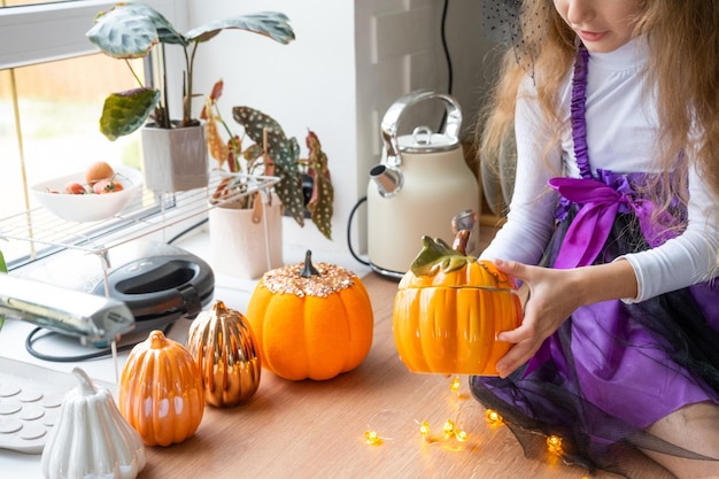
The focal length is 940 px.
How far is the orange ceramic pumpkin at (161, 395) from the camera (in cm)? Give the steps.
Endpoints: (161, 331), (161, 446)
Physical span: about 12.6 cm
Span in the image = 446 - 331 = 115 px
Distance from the camera = focal length * physical span / span in the image = 940 * 12.6 / 115 = 103.0 cm
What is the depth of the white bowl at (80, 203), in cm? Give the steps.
Endpoints: (33, 196), (142, 179)
Physical span: about 14.7 cm
Span in the image = sqrt((142 - 33)^2 + (196 - 179)^2) = 110 px
Distance from the camera = focal length * physical span / span in the image = 940 * 14.7 / 110 = 125.6 cm
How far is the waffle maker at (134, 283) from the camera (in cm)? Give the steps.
Endpoints: (29, 275), (185, 250)
Physical span: about 21.8 cm
Span in the image = sqrt((185 - 29)^2 + (275 - 250)^2) = 158 px
Distance from the camera = focal length * physical span / span in the image = 940 * 21.8 / 158 = 129.7 cm
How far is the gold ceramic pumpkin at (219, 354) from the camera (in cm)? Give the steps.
Endpoints: (213, 302), (247, 401)
Physical span: about 12.3 cm
Span in the image = sqrt((247 - 213)^2 + (401 - 302)^2) = 105 px
Distance from the camera = focal length * physical span / span in the image = 940 * 12.3 / 105 = 110.1 cm
